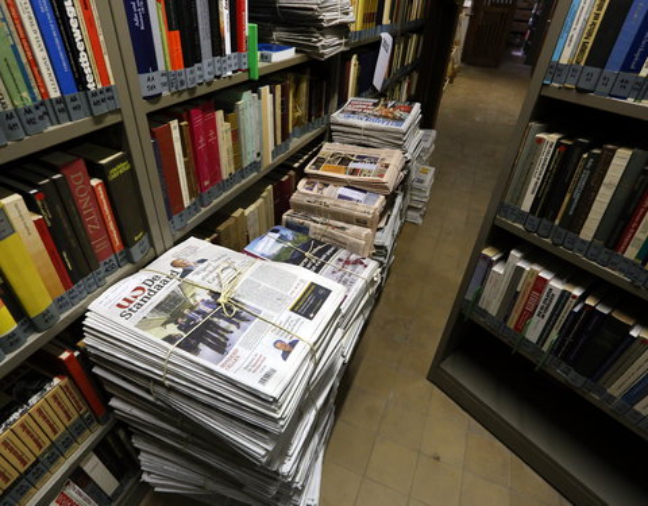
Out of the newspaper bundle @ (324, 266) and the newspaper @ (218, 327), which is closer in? The newspaper
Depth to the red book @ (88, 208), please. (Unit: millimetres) 807mm
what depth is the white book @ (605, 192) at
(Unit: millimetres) 971mm
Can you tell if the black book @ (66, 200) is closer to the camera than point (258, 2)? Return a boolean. True
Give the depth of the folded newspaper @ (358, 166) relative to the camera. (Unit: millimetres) 1480mm
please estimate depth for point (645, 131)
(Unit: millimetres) 1040mm
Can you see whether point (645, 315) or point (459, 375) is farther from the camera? Point (459, 375)
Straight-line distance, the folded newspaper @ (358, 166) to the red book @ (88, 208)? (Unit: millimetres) 893mm
